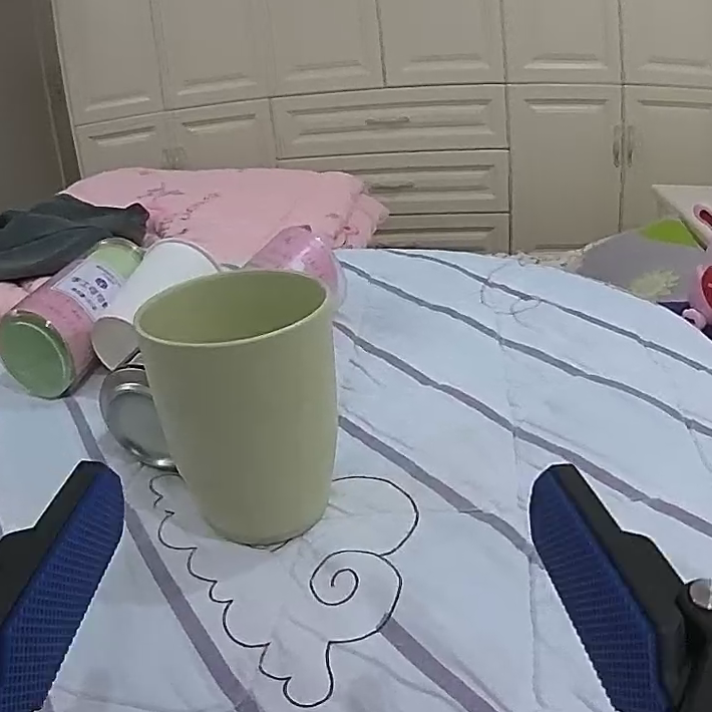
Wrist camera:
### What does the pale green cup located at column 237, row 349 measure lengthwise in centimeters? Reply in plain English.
12.0 cm end to end.

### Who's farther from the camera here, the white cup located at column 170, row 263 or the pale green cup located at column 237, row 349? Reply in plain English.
The white cup, I'd say.

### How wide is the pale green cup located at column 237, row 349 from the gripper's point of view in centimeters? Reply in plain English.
I'd say 7.1 cm.

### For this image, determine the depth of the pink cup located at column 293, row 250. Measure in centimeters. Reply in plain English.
The pink cup located at column 293, row 250 sits about 41.8 cm away.

